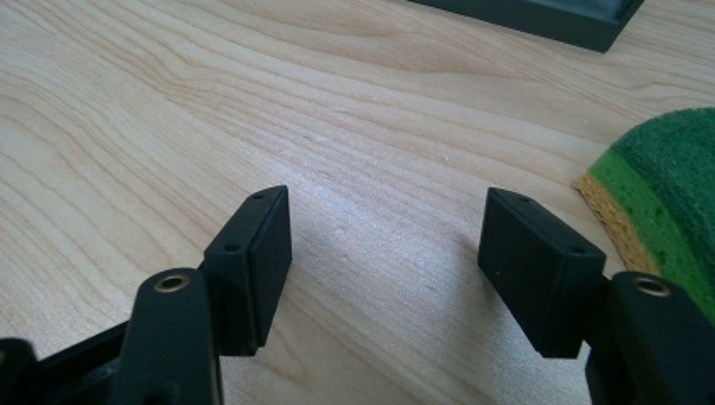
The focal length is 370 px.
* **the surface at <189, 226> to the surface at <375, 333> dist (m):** 0.064
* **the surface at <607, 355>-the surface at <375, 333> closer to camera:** surface at <607, 355>
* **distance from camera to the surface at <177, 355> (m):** 0.048
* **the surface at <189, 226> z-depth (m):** 0.112
